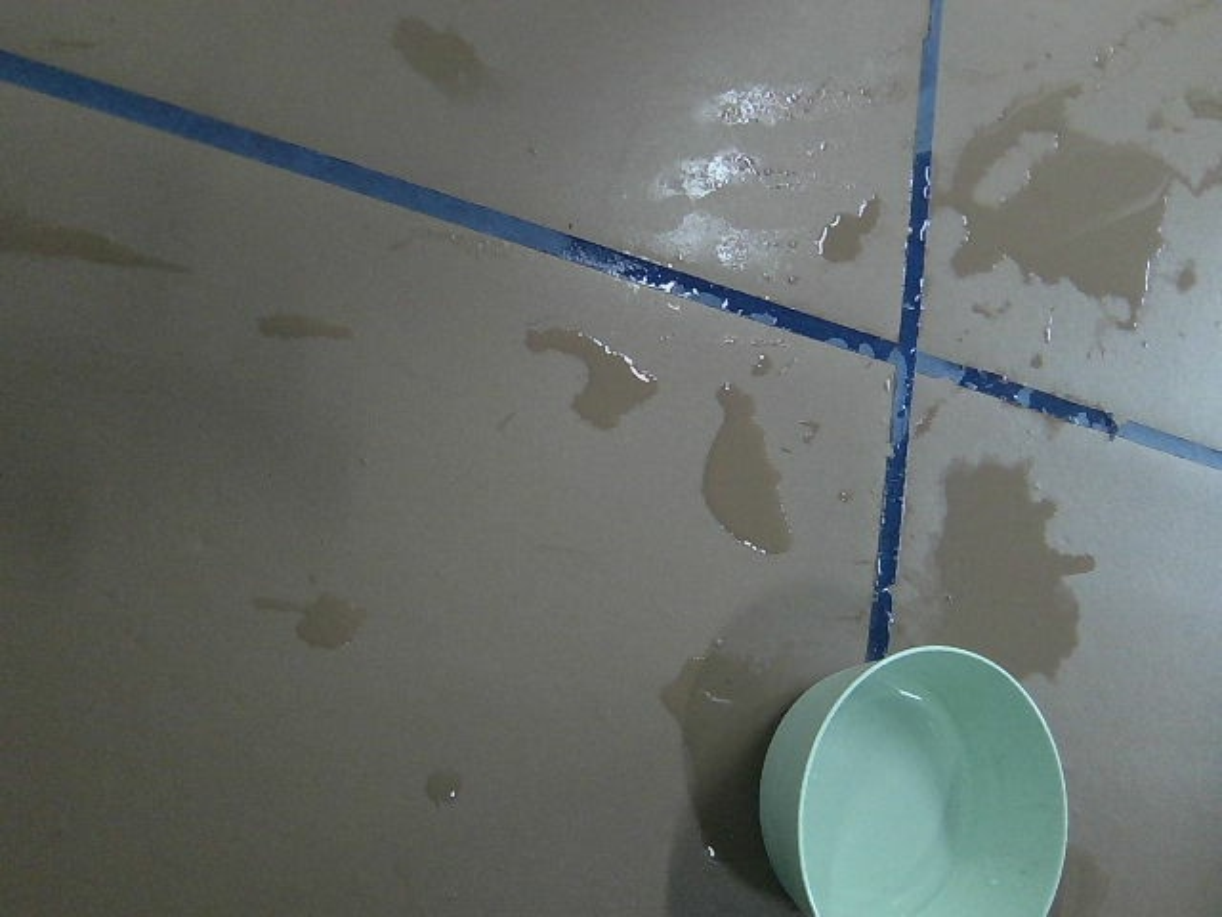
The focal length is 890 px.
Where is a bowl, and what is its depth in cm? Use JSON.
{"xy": [913, 782], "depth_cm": 35.4}
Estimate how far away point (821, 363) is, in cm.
37.1
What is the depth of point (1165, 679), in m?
0.420
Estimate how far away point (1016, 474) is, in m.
0.402
